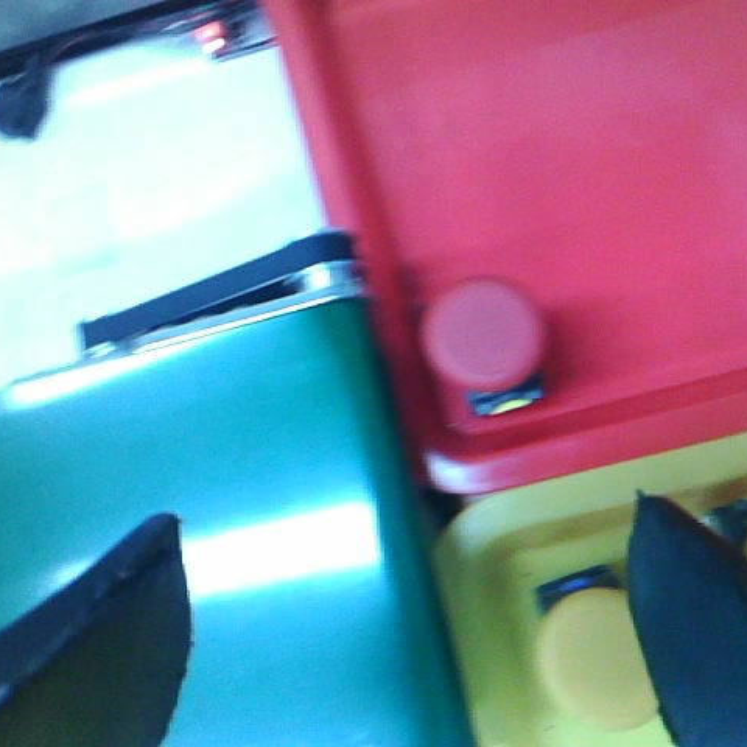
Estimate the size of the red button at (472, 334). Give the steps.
Physical size ≈ 3.7 cm
Edges: (422, 334), (543, 334)
Size in pixels = 543 - 422 = 121 px
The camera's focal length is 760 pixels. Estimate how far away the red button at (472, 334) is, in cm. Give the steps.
Distance from the camera = focal length · physical size / size in pixels = 760 · 3.7 / 121 = 23.2 cm
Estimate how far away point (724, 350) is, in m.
0.293
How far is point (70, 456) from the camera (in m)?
0.249
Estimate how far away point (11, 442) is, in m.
0.253
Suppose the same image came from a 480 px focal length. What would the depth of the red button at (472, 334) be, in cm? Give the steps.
Distance from the camera = focal length · physical size / size in pixels = 480 · 3.7 / 121 = 14.7 cm
